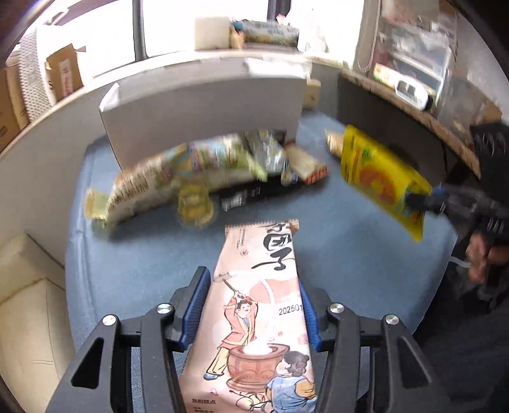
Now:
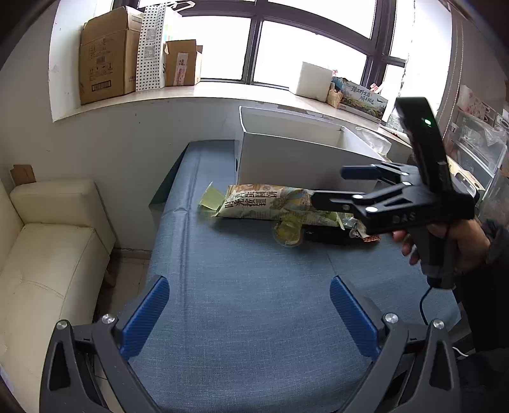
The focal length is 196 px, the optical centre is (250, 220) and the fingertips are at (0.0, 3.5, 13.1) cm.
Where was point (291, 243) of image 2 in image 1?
[204, 222]
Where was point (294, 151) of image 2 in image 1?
[173, 104]
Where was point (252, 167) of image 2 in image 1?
[130, 147]
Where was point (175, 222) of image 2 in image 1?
[73, 250]
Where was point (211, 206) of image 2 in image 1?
[101, 214]
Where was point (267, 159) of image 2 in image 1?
[142, 129]
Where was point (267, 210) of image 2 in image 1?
[154, 192]
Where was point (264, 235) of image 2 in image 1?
[166, 225]
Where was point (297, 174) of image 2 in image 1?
[190, 130]
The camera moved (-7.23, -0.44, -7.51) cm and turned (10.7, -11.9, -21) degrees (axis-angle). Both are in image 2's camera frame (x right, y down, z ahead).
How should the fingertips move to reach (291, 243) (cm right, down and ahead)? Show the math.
Same point in image 1: (204, 222)
Lens distortion: small
With the camera's turn undone = (204, 222) rotated by (-10.7, 11.9, 21) degrees = (240, 249)
Parallax in x = 240 - 291 = -51 px
Pixels from centre = 240 - 250 = -10 px
Depth = (focal length * move right - pixels from centre * move ahead) / parallax = (196 * (-7.23) - (-10) * (-7.51)) / (-51) = (-1417.08 - 75.1) / (-51) = -1492.18 / (-51) = 29.3 cm
Right of the camera: about 6.3 cm
Down from the camera: about 3.6 cm
Offset = (right, down, depth) - fingertips = (6.3, 3.6, 29.3) - (0.0, 3.5, 13.1) = (6.3, 0.1, 16.2) cm
Is that point where the fingertips would close? no
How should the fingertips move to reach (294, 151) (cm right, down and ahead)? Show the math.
Same point in image 1: (173, 104)
Lens distortion: too large to triangulate
Estimated depth: about 28.9 cm
Right of the camera: about 6.8 cm
Down from the camera: about -10.9 cm
Offset = (right, down, depth) - fingertips = (6.8, -10.9, 28.9) - (0.0, 3.5, 13.1) = (6.8, -14.4, 15.8) cm
Is that point where the fingertips would close? no
